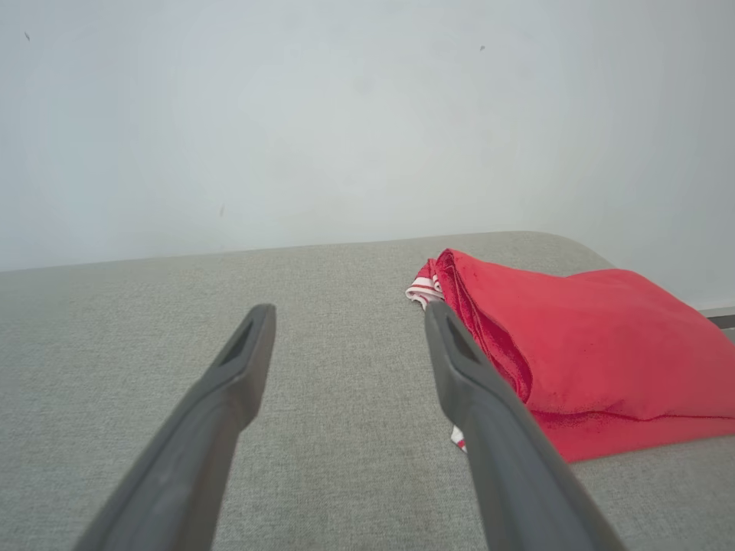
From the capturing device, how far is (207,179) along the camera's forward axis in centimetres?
55.1

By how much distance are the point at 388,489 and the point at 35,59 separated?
632 mm

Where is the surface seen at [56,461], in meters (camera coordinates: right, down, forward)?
(-0.173, 0.103, 0.194)

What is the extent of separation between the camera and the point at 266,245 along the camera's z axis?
605mm

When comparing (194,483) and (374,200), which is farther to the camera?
(374,200)

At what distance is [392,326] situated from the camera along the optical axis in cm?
29.5

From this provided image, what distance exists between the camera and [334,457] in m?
0.198

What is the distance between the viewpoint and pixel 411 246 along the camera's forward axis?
17.35 inches

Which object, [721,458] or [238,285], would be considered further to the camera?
[238,285]

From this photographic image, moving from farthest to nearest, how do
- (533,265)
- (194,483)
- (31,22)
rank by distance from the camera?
(31,22)
(533,265)
(194,483)

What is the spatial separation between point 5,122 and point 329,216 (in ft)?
1.472

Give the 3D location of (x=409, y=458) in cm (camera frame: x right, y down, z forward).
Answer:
(2.3, 9.9, 19.7)

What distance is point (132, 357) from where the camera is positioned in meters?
0.264

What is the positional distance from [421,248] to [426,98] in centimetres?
23.0

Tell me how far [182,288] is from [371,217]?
32.5 cm

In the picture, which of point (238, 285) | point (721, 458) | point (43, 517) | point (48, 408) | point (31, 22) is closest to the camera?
point (43, 517)

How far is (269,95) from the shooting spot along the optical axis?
1.672 ft

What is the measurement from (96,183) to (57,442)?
17.85 inches

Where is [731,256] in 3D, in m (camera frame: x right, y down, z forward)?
(0.695, -0.037, 0.703)

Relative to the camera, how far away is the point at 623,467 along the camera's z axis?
0.193 m

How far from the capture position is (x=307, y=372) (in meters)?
0.250

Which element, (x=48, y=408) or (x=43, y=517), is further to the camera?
(x=48, y=408)

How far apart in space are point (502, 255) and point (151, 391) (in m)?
0.359
